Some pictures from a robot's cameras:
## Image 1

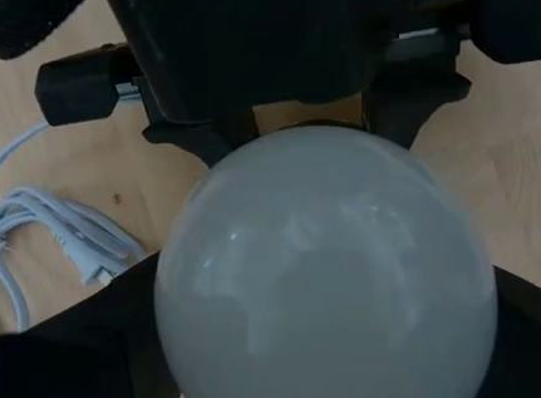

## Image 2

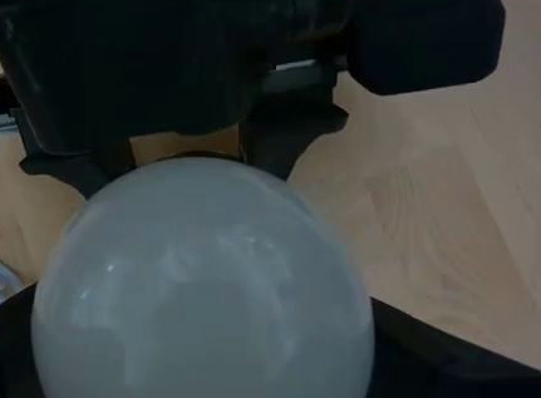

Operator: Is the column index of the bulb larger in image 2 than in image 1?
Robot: no
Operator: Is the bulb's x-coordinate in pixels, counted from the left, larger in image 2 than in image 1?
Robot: no
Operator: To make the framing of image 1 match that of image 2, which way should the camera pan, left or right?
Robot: right
